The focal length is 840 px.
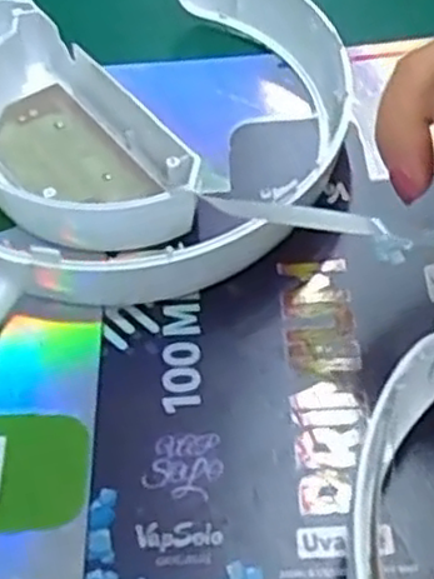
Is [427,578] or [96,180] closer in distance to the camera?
[427,578]

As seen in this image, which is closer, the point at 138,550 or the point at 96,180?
the point at 138,550

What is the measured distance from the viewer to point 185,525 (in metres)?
0.236

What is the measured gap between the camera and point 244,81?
33.7 centimetres

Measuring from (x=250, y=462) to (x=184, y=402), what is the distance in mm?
28

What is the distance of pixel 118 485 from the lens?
0.799 feet

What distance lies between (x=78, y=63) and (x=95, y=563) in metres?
0.188

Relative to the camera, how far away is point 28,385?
26.4 cm

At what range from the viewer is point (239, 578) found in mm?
227

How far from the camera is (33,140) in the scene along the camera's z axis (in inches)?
12.37

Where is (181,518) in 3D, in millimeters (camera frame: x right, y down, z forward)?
(-10, 62, 238)

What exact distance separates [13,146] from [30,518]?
13.9 centimetres

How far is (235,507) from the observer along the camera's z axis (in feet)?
0.783

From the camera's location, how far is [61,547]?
9.20 inches

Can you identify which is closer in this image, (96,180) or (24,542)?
(24,542)

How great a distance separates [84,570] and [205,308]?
3.50 inches

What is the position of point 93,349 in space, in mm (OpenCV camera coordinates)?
(-39, 19, 271)

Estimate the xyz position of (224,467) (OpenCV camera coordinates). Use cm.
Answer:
(0.2, 5.0, 24.6)

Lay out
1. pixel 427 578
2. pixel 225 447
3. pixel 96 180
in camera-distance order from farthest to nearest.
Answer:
pixel 96 180 > pixel 225 447 > pixel 427 578

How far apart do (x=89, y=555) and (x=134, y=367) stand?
0.059 m

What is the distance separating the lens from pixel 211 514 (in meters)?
0.238

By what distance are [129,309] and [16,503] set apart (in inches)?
2.73

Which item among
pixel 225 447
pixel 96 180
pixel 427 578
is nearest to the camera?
pixel 427 578
